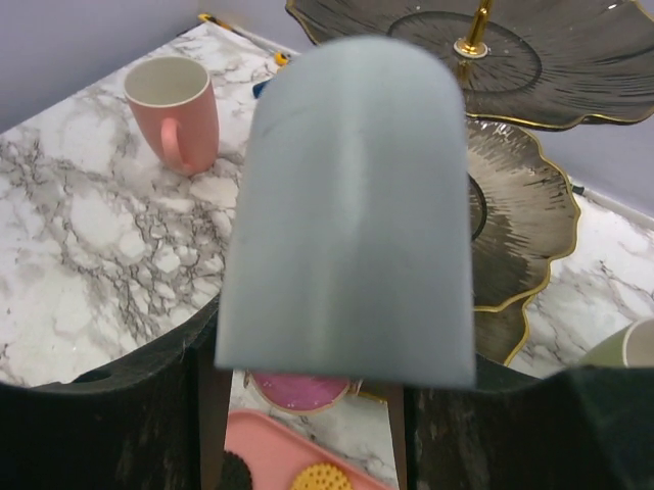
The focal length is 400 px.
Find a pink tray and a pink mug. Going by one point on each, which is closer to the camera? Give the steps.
Pink tray: pixel (276, 453), depth ≈ 29.6 cm
Pink mug: pixel (169, 89), depth ≈ 42.0 cm
Comparison: 29.6 < 42.0
Closer: pink tray
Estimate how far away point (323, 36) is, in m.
0.174
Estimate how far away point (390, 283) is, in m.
0.081
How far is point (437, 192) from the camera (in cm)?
9.3
